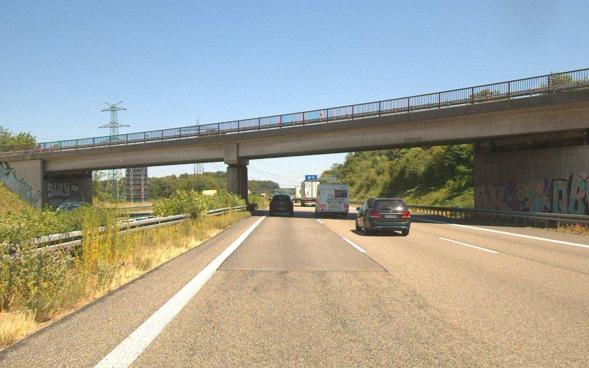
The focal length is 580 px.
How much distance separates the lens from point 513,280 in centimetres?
1066

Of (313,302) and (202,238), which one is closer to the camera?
(313,302)

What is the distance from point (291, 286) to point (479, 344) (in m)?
4.32

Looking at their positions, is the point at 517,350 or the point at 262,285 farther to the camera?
the point at 262,285

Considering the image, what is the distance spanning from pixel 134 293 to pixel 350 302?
3409 mm

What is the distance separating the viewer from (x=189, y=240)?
1800 cm

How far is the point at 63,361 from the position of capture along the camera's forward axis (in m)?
5.30

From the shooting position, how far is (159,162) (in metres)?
53.8

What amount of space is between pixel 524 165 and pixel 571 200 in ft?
22.0

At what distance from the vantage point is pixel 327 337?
6332 millimetres

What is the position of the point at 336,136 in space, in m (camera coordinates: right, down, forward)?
(3.07, -3.28, 42.02)

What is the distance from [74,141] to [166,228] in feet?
142

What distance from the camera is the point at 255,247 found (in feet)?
57.2

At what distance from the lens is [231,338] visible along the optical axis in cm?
620

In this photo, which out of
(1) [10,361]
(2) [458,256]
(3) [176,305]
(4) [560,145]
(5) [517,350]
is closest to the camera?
(1) [10,361]

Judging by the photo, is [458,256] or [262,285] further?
[458,256]

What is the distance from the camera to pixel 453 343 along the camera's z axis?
19.9 feet

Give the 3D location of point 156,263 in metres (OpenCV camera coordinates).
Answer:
(-3.10, 1.69, 12.94)

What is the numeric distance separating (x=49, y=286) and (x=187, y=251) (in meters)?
8.50

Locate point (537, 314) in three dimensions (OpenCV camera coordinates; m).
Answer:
(3.17, 1.63, 7.49)

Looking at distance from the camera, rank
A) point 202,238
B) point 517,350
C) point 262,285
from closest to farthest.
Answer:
point 517,350, point 262,285, point 202,238

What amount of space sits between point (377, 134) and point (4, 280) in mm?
33791

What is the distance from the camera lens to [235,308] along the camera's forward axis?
26.0ft
